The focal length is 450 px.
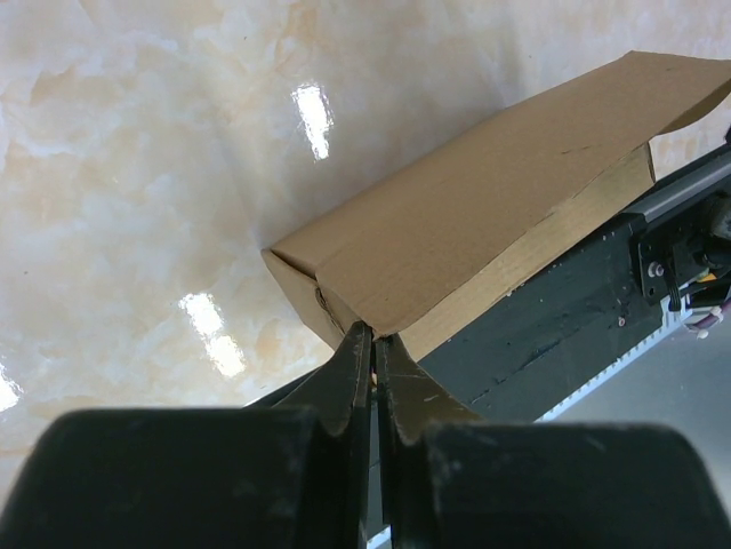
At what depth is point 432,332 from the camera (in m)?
0.182

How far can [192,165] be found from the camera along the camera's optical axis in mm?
214

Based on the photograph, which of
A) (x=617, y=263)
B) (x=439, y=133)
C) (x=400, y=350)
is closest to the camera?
(x=400, y=350)

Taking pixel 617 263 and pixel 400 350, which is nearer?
pixel 400 350

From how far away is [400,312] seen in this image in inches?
5.10

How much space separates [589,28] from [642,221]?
6.29 inches

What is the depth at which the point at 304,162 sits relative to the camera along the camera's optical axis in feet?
0.780

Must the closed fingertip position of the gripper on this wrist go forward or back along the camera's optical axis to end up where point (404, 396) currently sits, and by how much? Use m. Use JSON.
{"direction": "back", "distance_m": 0.065}

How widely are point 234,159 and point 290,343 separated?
4.14 inches

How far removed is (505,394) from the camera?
0.335m

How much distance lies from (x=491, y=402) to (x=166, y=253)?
0.803 feet

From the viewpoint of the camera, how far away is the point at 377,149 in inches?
10.01

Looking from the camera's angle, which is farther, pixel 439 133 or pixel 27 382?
pixel 439 133

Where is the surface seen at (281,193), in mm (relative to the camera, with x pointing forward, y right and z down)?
(236, -47, -43)

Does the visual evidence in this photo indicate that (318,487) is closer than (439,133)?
Yes

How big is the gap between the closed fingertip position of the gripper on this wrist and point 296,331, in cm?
11.7

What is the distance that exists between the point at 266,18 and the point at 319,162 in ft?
0.238

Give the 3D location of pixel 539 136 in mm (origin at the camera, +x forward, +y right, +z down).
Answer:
(173, 66, -54)

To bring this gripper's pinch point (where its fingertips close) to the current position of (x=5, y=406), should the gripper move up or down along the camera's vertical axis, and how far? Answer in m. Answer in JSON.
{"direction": "down", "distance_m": 0.041}

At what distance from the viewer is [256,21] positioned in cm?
21.2

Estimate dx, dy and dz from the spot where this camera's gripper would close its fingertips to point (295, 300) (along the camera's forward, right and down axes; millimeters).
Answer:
(77, -39, -7)

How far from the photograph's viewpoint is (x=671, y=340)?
16.65 inches

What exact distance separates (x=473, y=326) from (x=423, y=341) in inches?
5.54

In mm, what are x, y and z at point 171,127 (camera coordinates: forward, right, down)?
(207, -93, -69)

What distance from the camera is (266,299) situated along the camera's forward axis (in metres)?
0.245

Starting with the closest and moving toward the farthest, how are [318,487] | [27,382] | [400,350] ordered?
1. [318,487]
2. [400,350]
3. [27,382]

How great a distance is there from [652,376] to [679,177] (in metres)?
0.185
